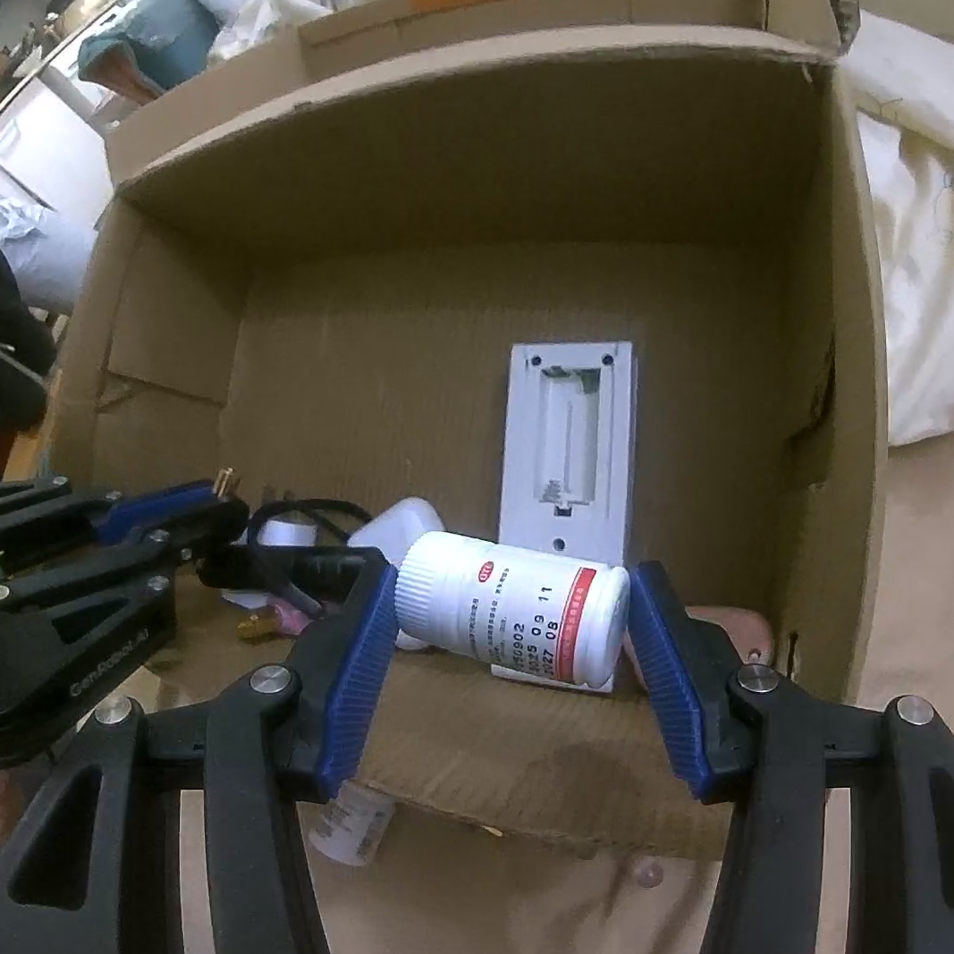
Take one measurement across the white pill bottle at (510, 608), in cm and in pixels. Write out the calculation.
Physical span ≈ 2.5 cm
Opposite edges: (499, 665), (522, 549)
Span in the image = sqrt((522 - 499)^2 + (665 - 549)^2) = 118 px
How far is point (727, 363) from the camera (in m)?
0.19
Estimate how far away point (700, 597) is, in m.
0.18
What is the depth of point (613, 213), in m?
0.19
